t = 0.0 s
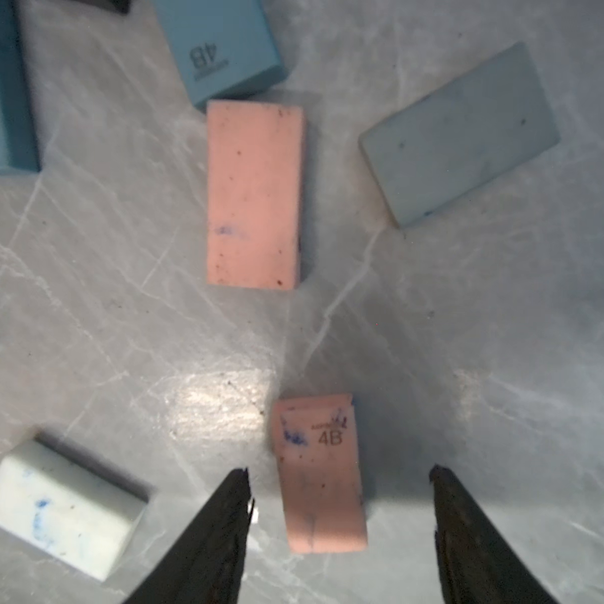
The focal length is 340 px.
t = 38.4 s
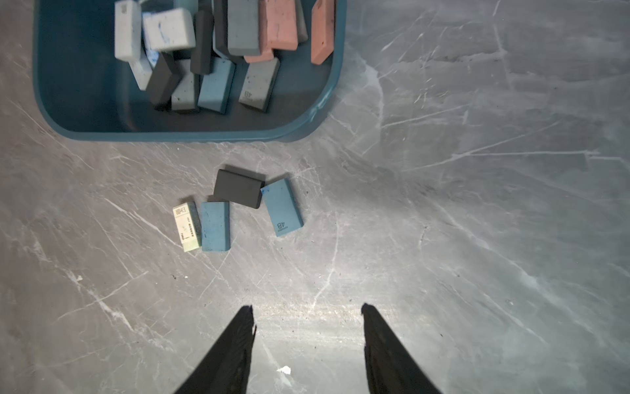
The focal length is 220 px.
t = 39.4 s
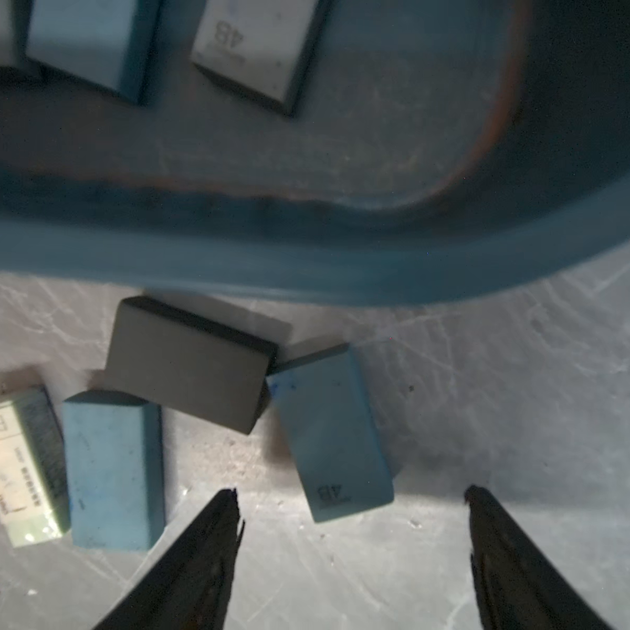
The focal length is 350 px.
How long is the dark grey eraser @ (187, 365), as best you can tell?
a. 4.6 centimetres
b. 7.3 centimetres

a

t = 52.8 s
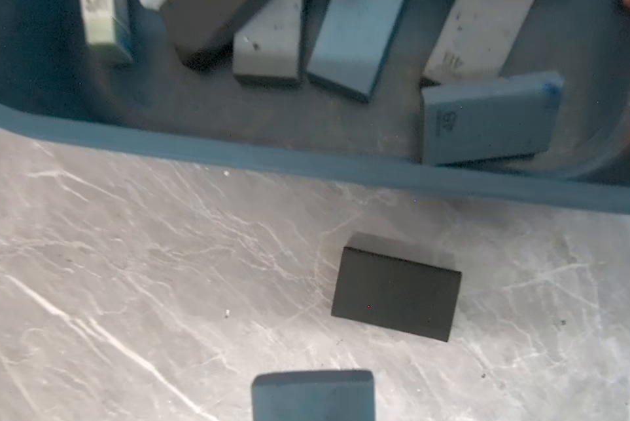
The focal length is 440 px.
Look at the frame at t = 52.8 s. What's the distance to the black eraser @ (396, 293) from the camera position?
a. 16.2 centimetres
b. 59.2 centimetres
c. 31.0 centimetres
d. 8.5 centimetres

a

